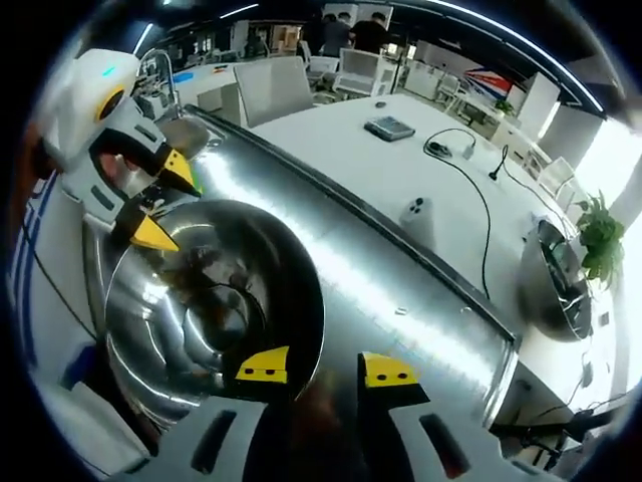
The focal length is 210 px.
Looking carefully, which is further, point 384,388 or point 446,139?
point 446,139

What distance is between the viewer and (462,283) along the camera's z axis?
257mm

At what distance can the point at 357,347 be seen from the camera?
206 mm

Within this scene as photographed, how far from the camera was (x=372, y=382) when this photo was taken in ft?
0.24

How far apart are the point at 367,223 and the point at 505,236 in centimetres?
40.9

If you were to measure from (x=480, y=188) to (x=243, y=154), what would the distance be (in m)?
0.65

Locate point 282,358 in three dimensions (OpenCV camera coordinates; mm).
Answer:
(-24, 53, 90)

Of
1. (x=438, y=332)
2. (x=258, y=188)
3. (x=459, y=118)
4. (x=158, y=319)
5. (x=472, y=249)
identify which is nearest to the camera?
(x=158, y=319)

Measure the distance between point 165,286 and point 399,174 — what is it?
0.49 m

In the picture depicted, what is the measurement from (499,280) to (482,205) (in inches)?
9.16

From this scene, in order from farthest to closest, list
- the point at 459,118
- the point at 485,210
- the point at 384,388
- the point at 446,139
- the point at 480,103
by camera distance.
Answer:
the point at 459,118
the point at 480,103
the point at 446,139
the point at 485,210
the point at 384,388

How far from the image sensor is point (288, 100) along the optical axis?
92.2 centimetres

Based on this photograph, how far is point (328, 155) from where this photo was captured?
46.3 cm

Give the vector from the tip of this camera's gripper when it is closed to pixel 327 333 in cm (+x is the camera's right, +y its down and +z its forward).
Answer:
(-1.6, 3.5, 8.4)

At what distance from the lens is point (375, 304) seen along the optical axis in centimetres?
23.6

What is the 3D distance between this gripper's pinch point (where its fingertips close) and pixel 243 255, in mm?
106

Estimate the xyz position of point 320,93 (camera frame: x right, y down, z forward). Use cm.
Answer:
(-17.0, -233.6, 260.2)

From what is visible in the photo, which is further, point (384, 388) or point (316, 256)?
point (316, 256)

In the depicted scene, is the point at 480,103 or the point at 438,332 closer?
the point at 438,332

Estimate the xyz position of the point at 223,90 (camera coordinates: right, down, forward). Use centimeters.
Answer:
(-109.0, -157.9, 148.7)

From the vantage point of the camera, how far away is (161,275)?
0.486ft

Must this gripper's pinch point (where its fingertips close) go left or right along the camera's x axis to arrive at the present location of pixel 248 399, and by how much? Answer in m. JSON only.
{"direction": "left", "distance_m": 0.042}

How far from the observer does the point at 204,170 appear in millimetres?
336

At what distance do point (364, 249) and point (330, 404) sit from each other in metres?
0.19

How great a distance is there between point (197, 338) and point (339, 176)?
38.0 cm

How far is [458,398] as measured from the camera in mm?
176

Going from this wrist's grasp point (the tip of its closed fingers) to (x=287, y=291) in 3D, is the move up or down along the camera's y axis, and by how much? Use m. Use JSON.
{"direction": "up", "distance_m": 0.023}
